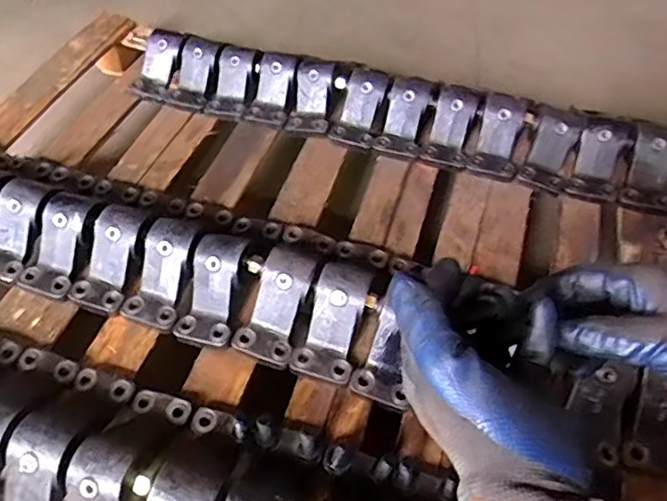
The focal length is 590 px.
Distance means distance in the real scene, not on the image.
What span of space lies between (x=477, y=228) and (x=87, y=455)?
66.4cm

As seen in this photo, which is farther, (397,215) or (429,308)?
(397,215)

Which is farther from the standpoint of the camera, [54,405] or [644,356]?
[54,405]

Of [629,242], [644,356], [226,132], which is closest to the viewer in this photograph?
[644,356]

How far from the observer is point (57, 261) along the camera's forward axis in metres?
0.858

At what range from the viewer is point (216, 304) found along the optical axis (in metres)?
0.820

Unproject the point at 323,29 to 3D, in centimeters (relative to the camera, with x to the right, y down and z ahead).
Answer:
(-2.9, -64.6, 169.2)

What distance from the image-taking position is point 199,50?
1117 millimetres

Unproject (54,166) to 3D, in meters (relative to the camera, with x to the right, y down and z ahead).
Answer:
(-0.478, -0.144, 0.987)

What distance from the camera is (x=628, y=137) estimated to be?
3.374 ft

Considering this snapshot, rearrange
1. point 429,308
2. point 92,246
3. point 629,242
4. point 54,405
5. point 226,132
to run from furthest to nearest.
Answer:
point 226,132
point 629,242
point 92,246
point 54,405
point 429,308

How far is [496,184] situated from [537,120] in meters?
0.135

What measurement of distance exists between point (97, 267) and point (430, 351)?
25.90 inches

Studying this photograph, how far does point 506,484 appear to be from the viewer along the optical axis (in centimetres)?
29.2

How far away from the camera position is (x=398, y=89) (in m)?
1.068

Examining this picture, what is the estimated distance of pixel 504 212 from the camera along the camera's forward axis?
1016 millimetres

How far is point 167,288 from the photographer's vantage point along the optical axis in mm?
838

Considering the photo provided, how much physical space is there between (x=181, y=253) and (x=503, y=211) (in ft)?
1.776

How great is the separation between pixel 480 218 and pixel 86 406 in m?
0.666

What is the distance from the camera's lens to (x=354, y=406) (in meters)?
0.792

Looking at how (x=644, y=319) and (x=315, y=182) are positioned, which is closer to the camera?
(x=644, y=319)

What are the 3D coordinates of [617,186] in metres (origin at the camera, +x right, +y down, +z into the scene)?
(0.484, -0.112, 1.035)

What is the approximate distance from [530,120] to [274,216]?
48.8cm
